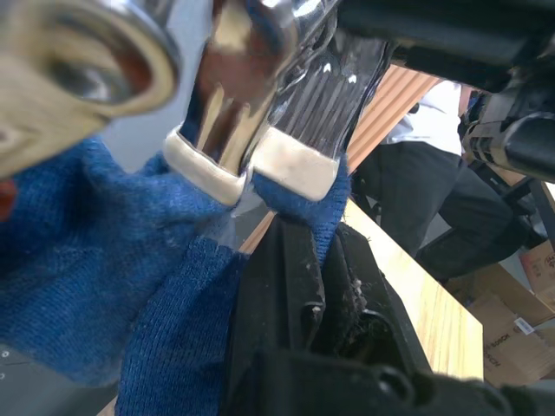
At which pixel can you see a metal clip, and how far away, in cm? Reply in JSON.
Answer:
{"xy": [261, 113], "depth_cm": 7.0}

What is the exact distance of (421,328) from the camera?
405 millimetres

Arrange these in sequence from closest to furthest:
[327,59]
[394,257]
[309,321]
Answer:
[309,321] < [327,59] < [394,257]

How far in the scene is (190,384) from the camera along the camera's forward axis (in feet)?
0.266

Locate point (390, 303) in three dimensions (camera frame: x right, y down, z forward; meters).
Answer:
(0.022, 0.019, 0.068)

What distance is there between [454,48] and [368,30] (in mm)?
19

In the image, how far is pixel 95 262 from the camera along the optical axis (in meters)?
0.084

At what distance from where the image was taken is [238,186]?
7.6 centimetres

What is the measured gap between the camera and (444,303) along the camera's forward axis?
17.57 inches

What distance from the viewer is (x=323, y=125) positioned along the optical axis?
0.257 feet

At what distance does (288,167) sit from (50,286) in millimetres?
65

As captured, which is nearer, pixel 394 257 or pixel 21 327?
pixel 21 327

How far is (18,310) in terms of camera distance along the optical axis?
0.085 meters

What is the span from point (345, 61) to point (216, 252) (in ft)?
0.187

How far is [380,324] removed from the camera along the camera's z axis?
0.063m

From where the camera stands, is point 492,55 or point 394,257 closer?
point 492,55

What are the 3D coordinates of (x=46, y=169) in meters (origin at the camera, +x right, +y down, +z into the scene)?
(-0.055, -0.009, 0.081)

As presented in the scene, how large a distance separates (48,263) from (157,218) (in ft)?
0.108
